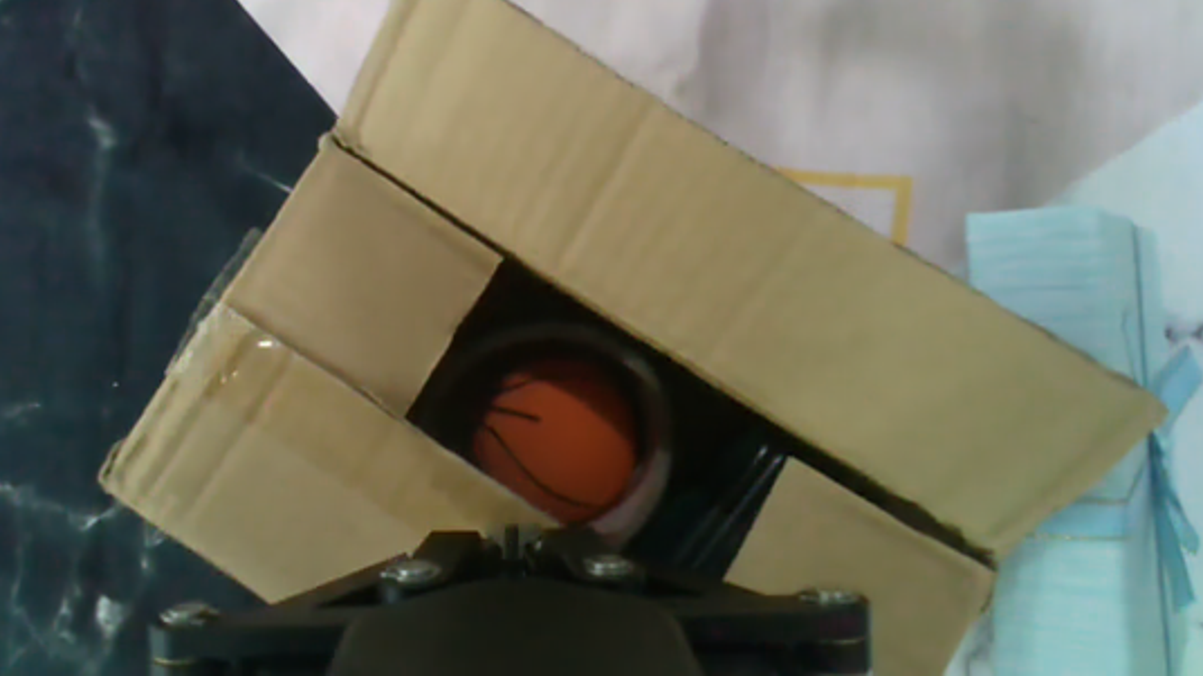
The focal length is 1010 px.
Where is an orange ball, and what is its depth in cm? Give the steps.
Pixel: (557, 434)
Edge pixels: (498, 392), (631, 480)
Span in pixels = √((631 − 498)² + (480 − 392)²) = 159 px
Actual span ≈ 5.4 cm
Distance = focal length × actual span ÷ span in pixels = 1010 × 5.4 ÷ 159 = 34.3 cm
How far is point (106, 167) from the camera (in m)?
0.41
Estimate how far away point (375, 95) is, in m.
0.26
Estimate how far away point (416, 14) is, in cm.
24.7
